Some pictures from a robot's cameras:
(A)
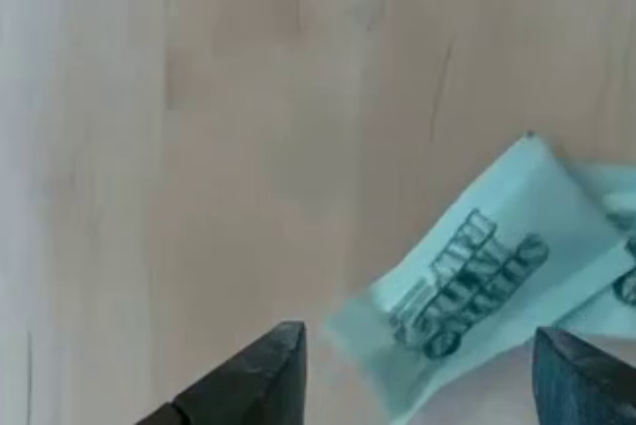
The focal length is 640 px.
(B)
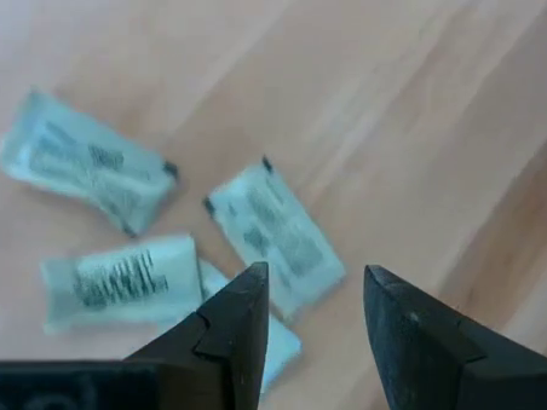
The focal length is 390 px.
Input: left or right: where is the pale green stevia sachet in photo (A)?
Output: right
